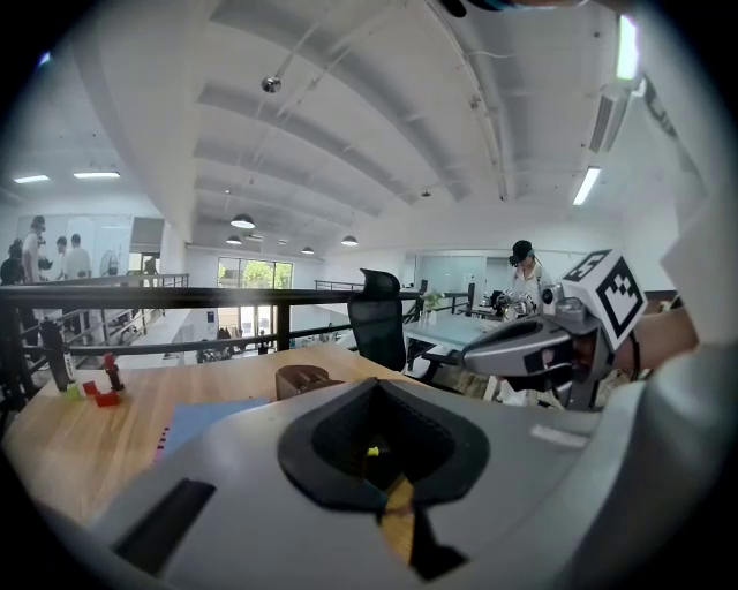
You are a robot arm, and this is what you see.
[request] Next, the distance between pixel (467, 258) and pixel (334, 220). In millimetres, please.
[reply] 4606
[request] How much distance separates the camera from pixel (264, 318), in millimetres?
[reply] 6368
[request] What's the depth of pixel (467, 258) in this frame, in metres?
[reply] 4.969
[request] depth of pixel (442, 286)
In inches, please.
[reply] 210.9
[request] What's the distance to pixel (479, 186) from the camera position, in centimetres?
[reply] 338.8
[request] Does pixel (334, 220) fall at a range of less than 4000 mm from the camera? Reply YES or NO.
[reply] NO
